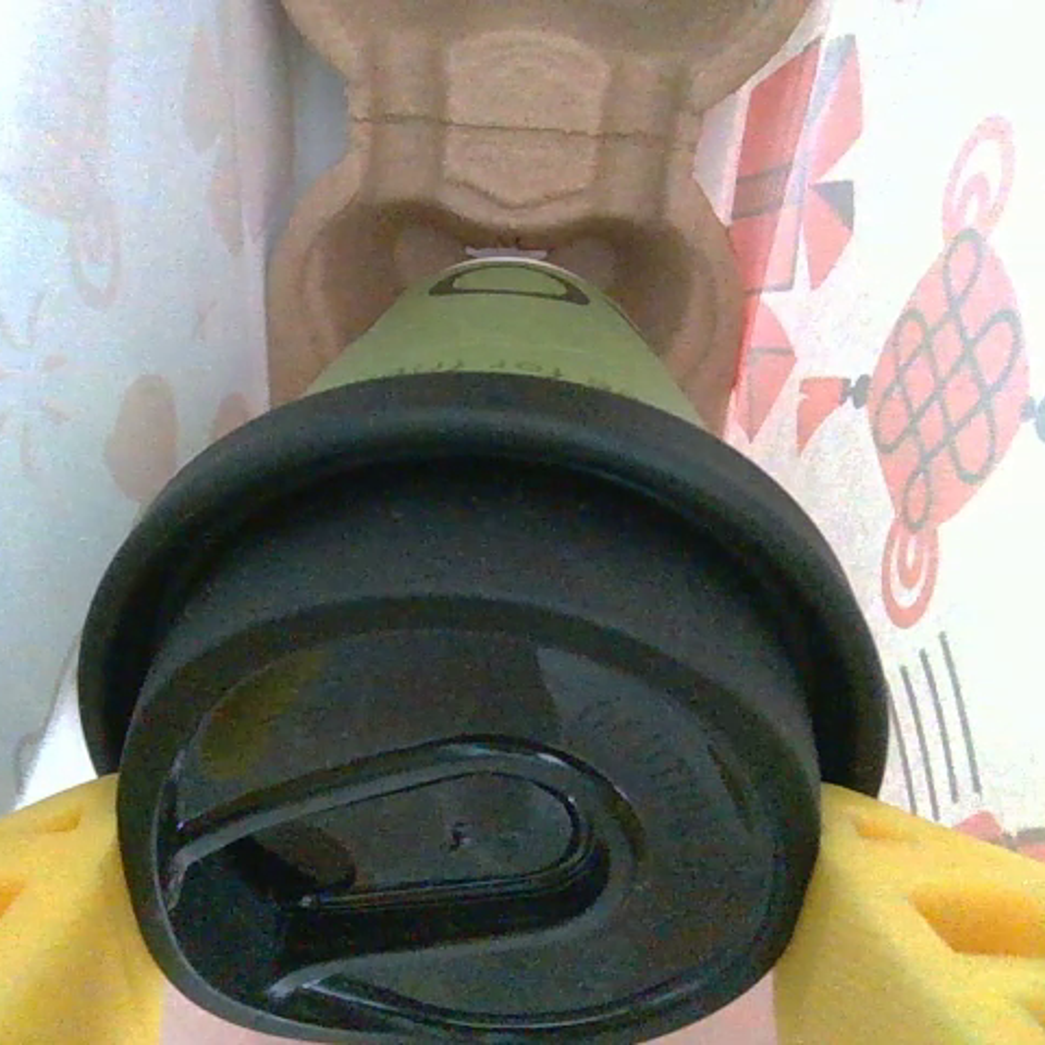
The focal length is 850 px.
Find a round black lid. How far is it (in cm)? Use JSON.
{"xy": [475, 652], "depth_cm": 6.8}
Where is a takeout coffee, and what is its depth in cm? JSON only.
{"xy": [488, 349], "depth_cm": 9.3}
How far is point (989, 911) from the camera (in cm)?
6.9
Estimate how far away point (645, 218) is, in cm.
18.2
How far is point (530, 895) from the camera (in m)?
0.085
